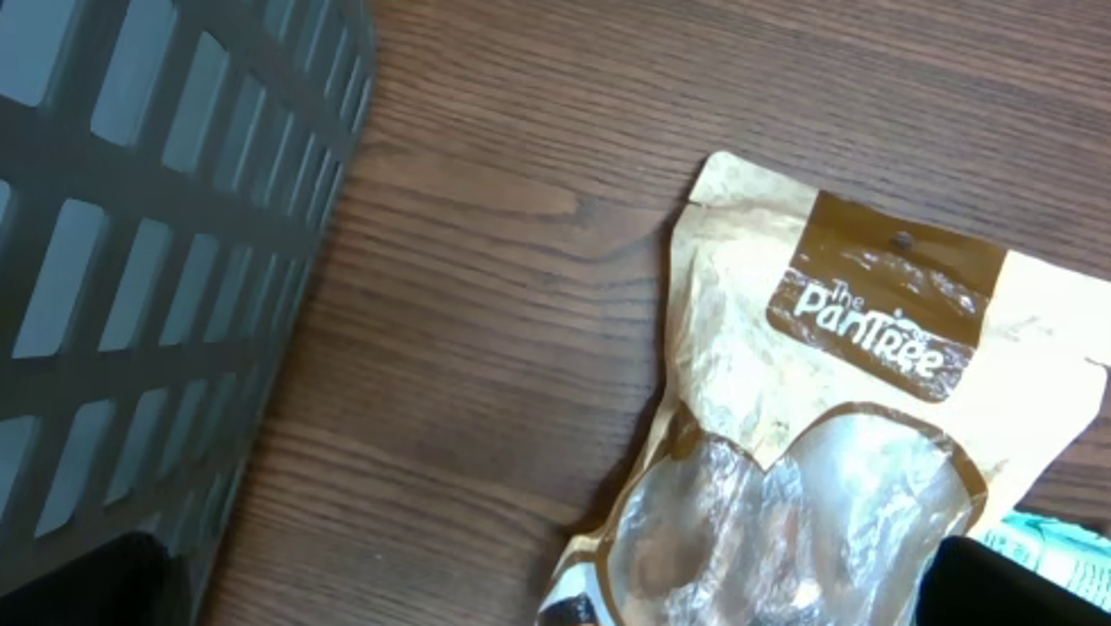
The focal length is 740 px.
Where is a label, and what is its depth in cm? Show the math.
Pixel: (885, 289)
Edges: (796, 248), (978, 331)
Size in the image = √((978 - 796)² + (331 - 248)²) = 200 px
True size ≈ 6.9 cm
Depth = focal length · true size / size in the image = 740 · 6.9 / 200 = 25.5 cm
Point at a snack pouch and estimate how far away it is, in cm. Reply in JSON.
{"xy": [892, 357], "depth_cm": 25.9}
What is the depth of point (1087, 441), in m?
0.291
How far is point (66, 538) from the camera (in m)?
0.156
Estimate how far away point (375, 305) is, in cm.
30.4
